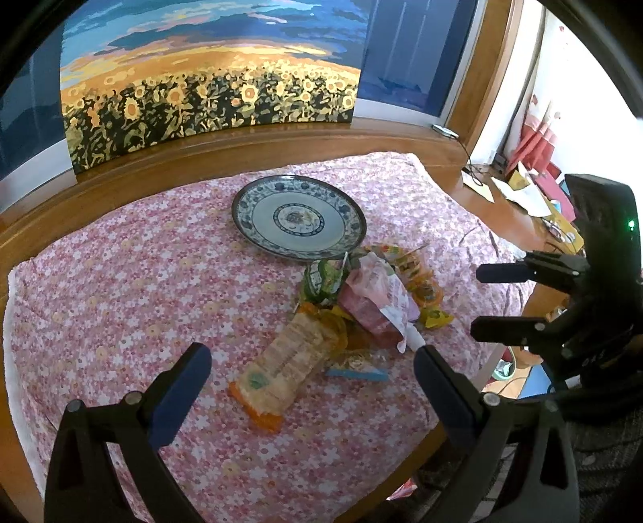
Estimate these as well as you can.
deeper object, the spot at [386, 91] vs the spot at [308, 258]: The spot at [386, 91].
deeper object, the spot at [220, 371] vs the spot at [156, 102]: The spot at [156, 102].
deeper object, the spot at [323, 317] vs the spot at [367, 116]: The spot at [367, 116].
the spot at [174, 198] camera depth: 27.8 centimetres.
